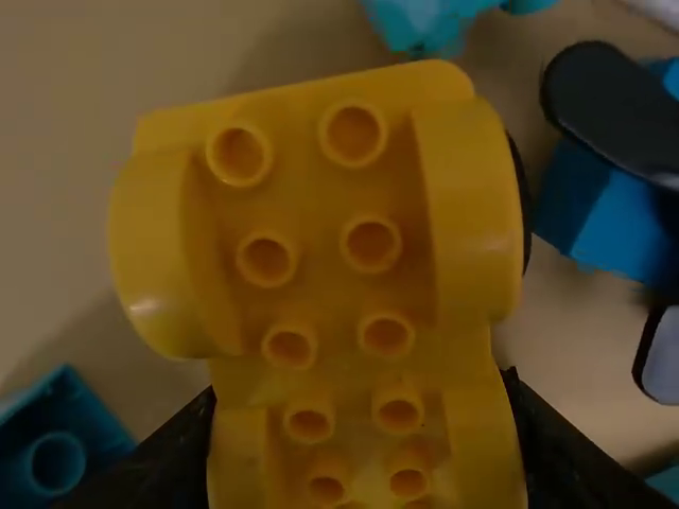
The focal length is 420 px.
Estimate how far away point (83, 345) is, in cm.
10.4
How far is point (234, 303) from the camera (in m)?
0.064
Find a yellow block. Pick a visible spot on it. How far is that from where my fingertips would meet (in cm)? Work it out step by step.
Where the fingertips would meet: pixel (350, 408), depth ~ 9.5 cm
Yellow block: pixel (319, 256), depth ~ 6.1 cm
Ahead = object depth - fingertip depth = 6.1 - 9.5 = -3.4 cm
Right of the fingertips ~ -0.5 cm
Down from the fingertips ~ -3.5 cm
Straight-line distance = sqrt(ahead**2 + right**2 + down**2) = sqrt((-3.4)**2 + (-0.5)**2 + (-3.5)**2) = 4.9 cm
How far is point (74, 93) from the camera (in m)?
0.084
